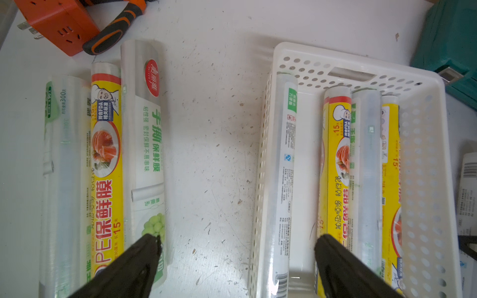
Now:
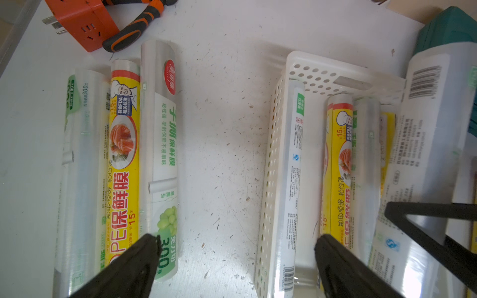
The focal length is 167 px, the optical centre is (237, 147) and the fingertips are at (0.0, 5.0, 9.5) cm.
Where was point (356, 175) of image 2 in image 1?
[355, 173]
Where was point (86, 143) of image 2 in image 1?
[66, 152]
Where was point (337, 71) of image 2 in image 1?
[331, 62]
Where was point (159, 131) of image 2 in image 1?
[141, 136]
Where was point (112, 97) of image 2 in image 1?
[92, 103]
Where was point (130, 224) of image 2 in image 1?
[115, 233]
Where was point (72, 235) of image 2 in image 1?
[55, 247]
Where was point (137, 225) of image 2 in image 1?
[122, 234]
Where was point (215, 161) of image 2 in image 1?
[204, 164]
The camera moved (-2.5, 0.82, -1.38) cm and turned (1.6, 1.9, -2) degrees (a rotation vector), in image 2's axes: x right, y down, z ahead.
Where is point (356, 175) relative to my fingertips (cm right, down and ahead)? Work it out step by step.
Match in image 1: (355, 173)
Lens distortion: small
With the camera's turn undone = (355, 173) rotated by (-1.6, -1.9, 2) degrees = (346, 181)
Parallax in x = 346 - 356 = -10 px
Pixels from centre = 346 - 237 = 109 px
Depth = (focal length * move right - pixels from centre * move ahead) / parallax = (167 * (-2.5) - 109 * (-1.38)) / (-10) = (-417.5 - (-150.42)) / (-10) = -267.08 / (-10) = 26.7 cm
Right of the camera ≈ 19.0 cm
Down from the camera ≈ 4.1 cm
Offset = (right, down, depth) - fingertips = (19.0, 4.1, 26.7) - (0.0, 5.0, 9.5) = (19.0, -0.9, 17.2) cm
Between the fingers? no
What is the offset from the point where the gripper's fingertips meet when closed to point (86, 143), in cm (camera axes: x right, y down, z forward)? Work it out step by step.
Match in image 1: (66, 152)
Lens distortion: small
With the camera's turn undone = (66, 152) rotated by (-1.6, -1.9, 2) degrees = (54, 151)
Parallax in x = 54 - 86 = -32 px
Pixels from centre = 54 - 237 = -183 px
Depth = (focal length * move right - pixels from centre * move ahead) / parallax = (167 * (-2.5) - (-183) * (-1.38)) / (-32) = (-417.5 - 252.54) / (-32) = -670.04 / (-32) = 20.9 cm
Right of the camera = (x - centre x) * depth / focal length = (86 - 237) * 20.9 / 167 = -18.9 cm
Down from the camera = (y - centre y) * depth / focal length = (143 - 147) * 20.9 / 167 = -0.5 cm
Offset = (right, down, depth) - fingertips = (-18.9, -0.5, 20.9) - (0.0, 5.0, 9.5) = (-18.9, -5.5, 11.4) cm
Between the fingers? no
